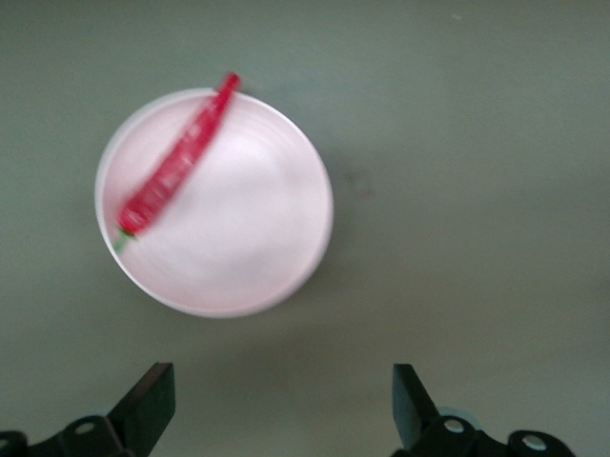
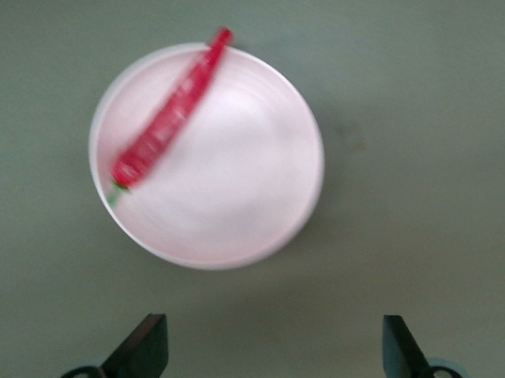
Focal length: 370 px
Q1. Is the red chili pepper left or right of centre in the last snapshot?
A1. Left

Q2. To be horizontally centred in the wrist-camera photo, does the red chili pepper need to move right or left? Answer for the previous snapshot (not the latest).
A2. Right

